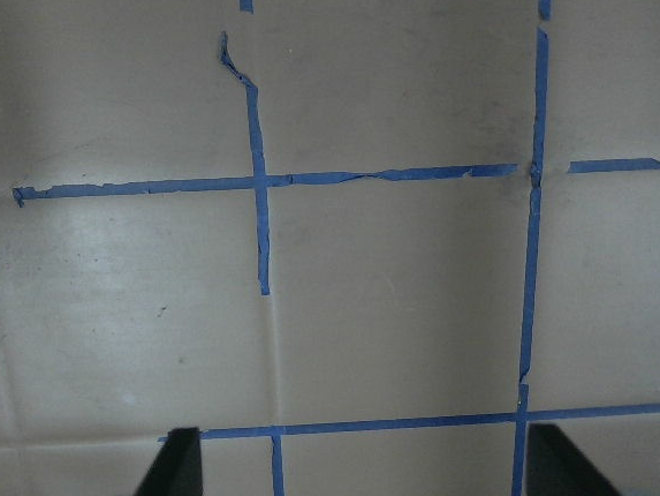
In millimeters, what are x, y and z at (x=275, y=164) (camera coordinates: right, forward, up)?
(-46, 449, 71)

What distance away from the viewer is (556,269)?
48.4 centimetres

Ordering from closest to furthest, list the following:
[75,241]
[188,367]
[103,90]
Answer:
[103,90] → [75,241] → [188,367]

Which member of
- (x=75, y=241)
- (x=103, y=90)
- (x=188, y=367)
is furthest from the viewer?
(x=188, y=367)

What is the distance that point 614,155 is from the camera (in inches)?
18.12

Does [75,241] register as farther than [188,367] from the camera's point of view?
No

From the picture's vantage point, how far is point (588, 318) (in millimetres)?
498

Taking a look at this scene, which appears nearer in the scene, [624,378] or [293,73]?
[293,73]

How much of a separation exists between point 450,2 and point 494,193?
0.527ft

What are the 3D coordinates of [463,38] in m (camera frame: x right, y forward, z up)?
(0.108, 0.430, 0.170)

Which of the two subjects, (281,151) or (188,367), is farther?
(188,367)

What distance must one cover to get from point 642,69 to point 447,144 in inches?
6.80

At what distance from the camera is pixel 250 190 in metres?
0.45

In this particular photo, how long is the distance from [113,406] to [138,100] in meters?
0.28

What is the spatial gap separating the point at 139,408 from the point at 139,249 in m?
0.15

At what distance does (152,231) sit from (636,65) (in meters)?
0.43

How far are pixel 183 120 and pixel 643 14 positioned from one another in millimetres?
386

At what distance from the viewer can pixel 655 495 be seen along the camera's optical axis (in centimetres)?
55.3

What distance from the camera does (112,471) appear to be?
0.52 metres

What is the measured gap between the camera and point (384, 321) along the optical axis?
0.49 metres

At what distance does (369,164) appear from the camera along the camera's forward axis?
0.45 meters

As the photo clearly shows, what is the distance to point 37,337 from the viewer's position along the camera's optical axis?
1.569 feet

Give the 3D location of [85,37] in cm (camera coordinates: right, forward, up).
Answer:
(-19.3, 41.7, 16.7)
